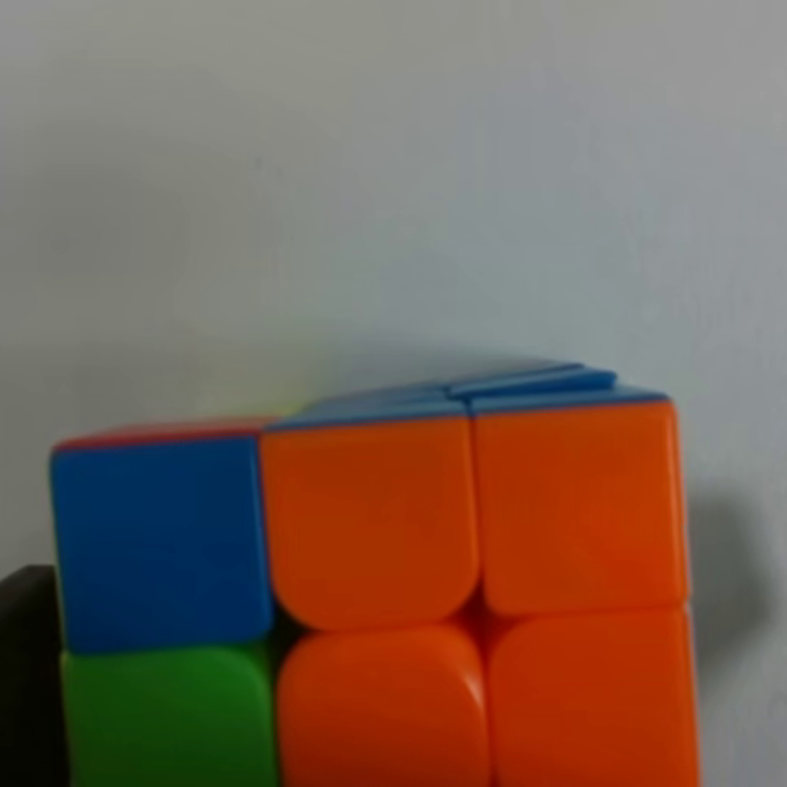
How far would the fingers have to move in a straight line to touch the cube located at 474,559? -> The cube located at 474,559 is 3.4 cm away.
